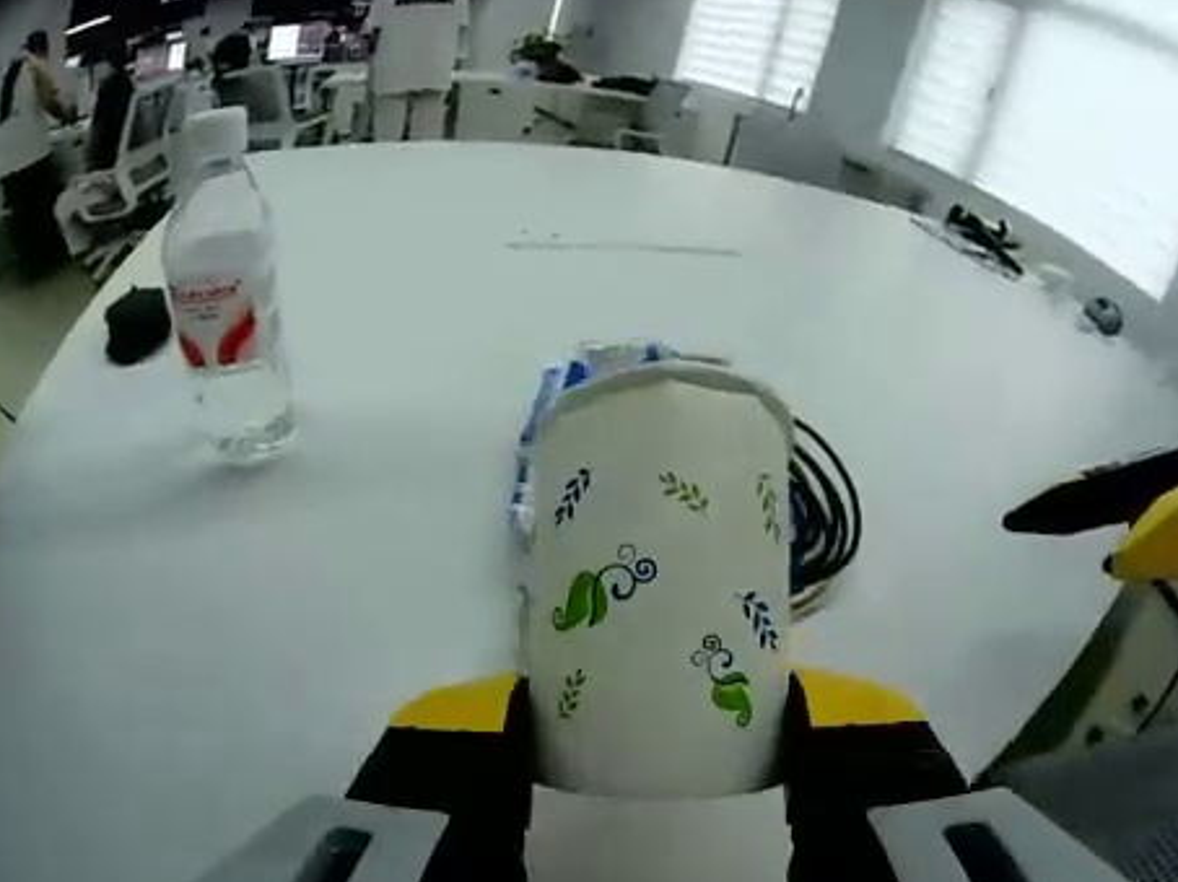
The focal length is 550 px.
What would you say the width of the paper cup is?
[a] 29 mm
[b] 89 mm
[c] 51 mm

[c] 51 mm

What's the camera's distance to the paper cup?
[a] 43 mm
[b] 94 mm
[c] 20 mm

[b] 94 mm

